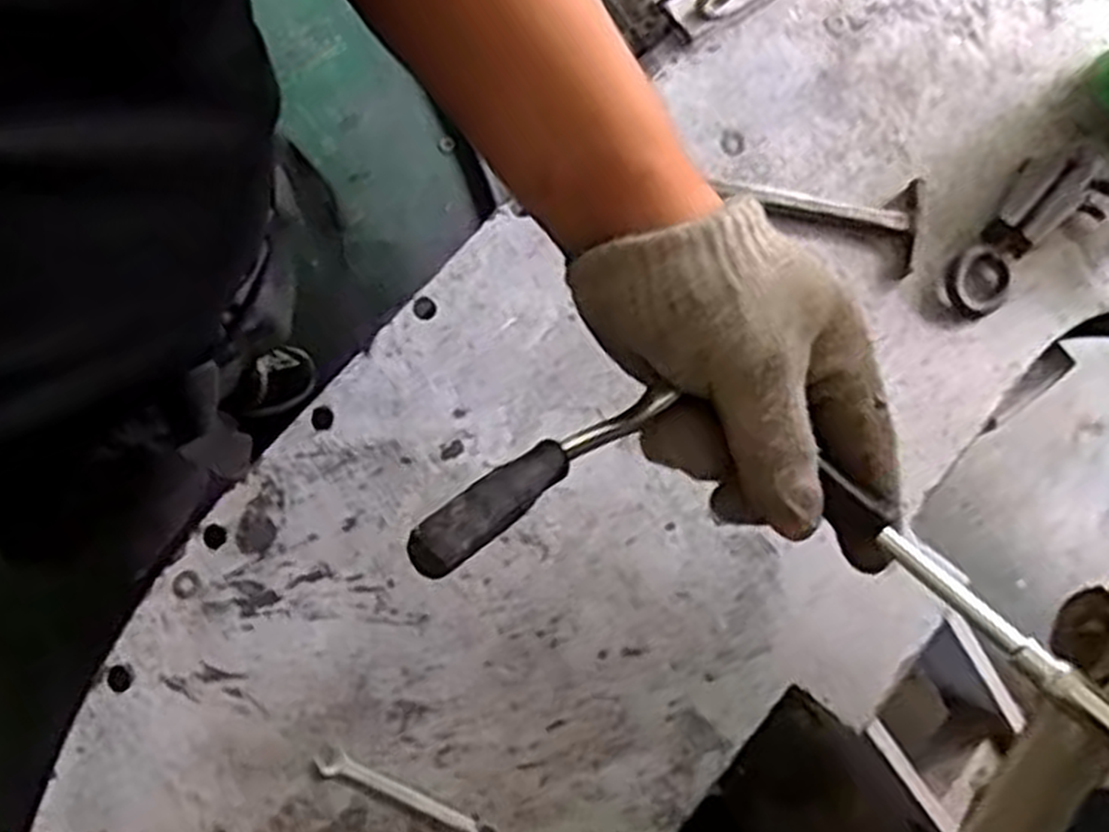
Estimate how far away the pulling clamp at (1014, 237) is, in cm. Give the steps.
Edge pixels: (942, 293), (1108, 156)
Real size: about 21.5 cm
Size in pixels = sqrt((1108 - 942)^2 + (293 - 156)^2) = 215 px
Focal length: about 1020 px
Depth = focal length * real size / size in pixels = 1020 * 21.5 / 215 = 102.0 cm
